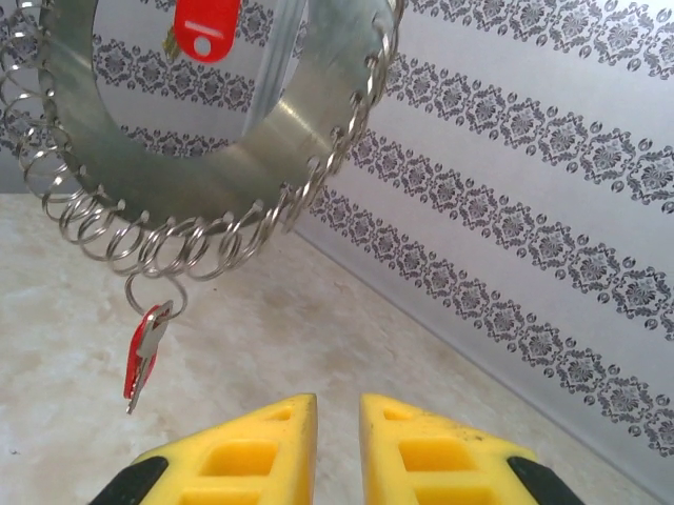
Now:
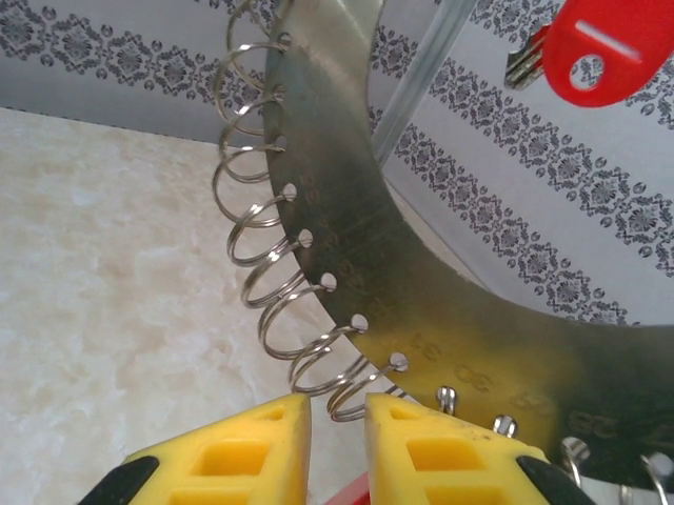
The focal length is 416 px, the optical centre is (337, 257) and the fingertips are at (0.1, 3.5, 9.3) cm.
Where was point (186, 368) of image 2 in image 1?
[66, 378]
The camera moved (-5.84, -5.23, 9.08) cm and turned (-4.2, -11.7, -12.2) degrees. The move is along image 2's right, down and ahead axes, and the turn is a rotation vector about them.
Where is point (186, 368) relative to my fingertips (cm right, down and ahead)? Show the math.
In image 1: (66, 378)
Lens distortion: small
Without the rotation = (66, 378) rotated by (4.2, 11.7, 12.2) degrees = (163, 291)
Disparity in y = 291 - 368 = -77 px
Pixels from centre = 291 - 257 = 34 px
Depth = (focal length · move down - pixels from centre · move ahead) / disparity = (416 · (-5.23) - 34 · 9.08) / (-77) = (-2175.68 - 308.72) / (-77) = -2484.4 / (-77) = 32.3 cm
Right of the camera ≈ -11.8 cm
Down from the camera ≈ 8.8 cm
From the fingertips = (right, down, depth) - fingertips = (-11.8, 8.8, 32.3) - (0.1, 3.5, 9.3) = (-11.9, 5.3, 23.0) cm
If I closed now, would that point be between the fingertips? no
